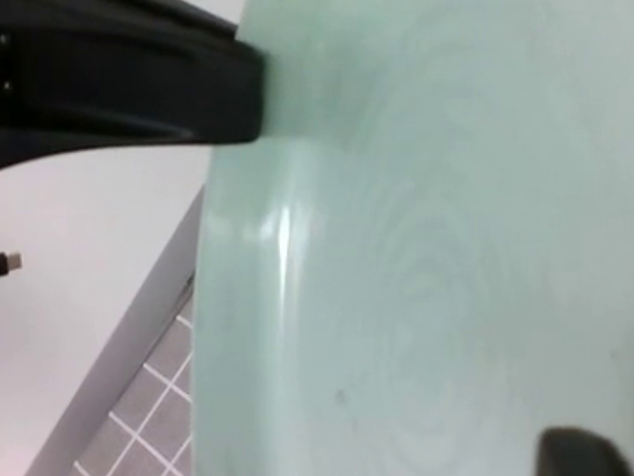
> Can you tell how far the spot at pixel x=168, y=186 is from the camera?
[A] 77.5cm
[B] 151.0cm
[A] 77.5cm
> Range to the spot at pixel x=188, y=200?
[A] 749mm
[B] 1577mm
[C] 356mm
[A] 749mm
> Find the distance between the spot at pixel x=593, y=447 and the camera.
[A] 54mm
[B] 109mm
[B] 109mm
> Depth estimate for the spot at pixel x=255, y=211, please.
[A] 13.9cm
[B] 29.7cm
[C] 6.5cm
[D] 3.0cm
[B] 29.7cm
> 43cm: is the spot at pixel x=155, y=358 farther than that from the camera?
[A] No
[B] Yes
[B] Yes
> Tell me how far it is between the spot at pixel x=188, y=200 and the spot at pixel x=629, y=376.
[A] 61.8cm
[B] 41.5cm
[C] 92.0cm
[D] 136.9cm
[A] 61.8cm
